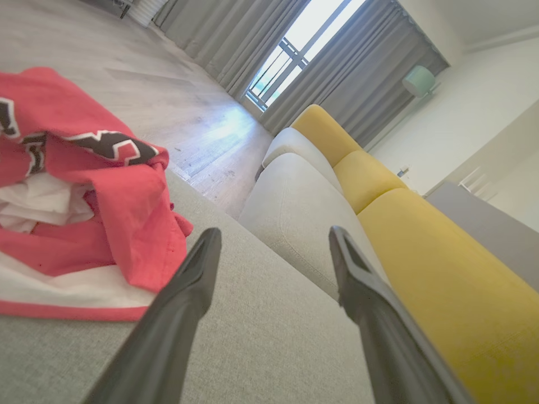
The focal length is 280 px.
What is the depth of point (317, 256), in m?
0.682
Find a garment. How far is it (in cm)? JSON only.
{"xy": [7, 127], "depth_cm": 15.2}
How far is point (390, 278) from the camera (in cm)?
109.1
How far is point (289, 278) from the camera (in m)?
0.429
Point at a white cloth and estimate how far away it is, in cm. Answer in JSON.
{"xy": [42, 200], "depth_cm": 18.0}
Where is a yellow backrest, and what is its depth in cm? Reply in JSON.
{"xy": [501, 337], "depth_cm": 67.5}
